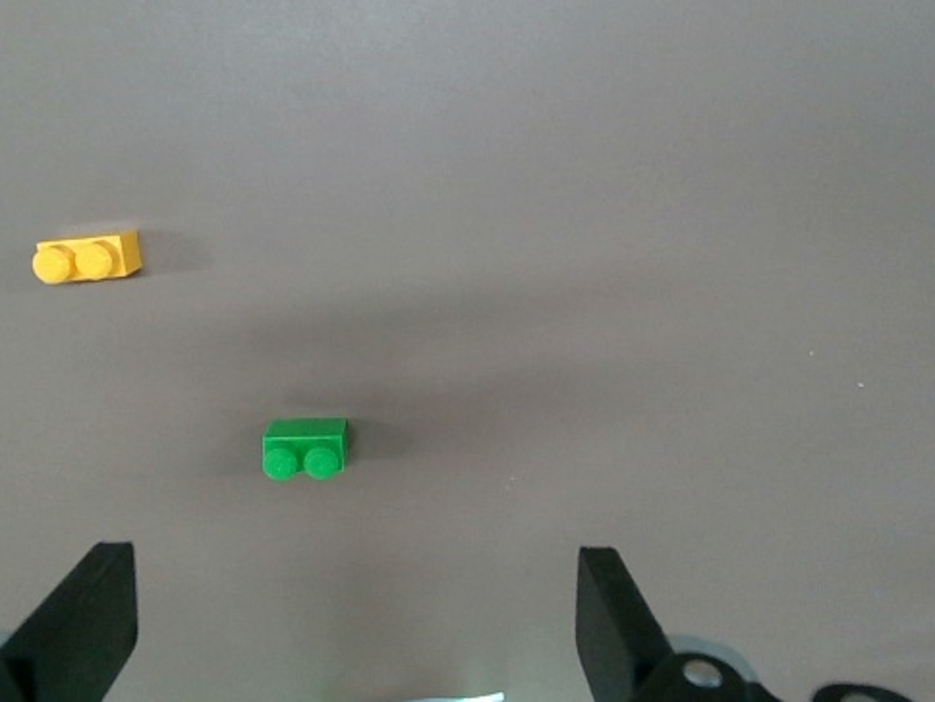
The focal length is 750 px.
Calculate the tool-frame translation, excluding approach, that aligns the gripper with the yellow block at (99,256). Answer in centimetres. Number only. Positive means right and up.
-21.2, 4.6
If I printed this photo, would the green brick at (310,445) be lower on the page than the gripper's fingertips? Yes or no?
no
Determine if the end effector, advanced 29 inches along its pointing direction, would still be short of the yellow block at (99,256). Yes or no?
no
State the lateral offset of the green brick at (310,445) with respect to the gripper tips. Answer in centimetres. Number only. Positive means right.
-6.5
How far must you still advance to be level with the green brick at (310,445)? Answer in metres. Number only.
0.404
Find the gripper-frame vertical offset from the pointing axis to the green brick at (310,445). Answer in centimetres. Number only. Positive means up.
-10.1
